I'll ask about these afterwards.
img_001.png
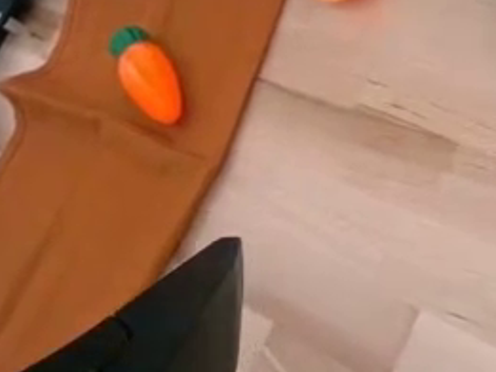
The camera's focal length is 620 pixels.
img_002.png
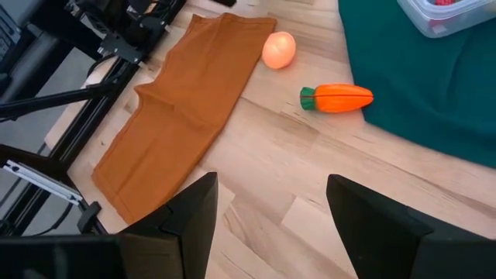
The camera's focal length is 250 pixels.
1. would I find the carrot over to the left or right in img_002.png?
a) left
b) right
b
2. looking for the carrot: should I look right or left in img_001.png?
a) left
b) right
a
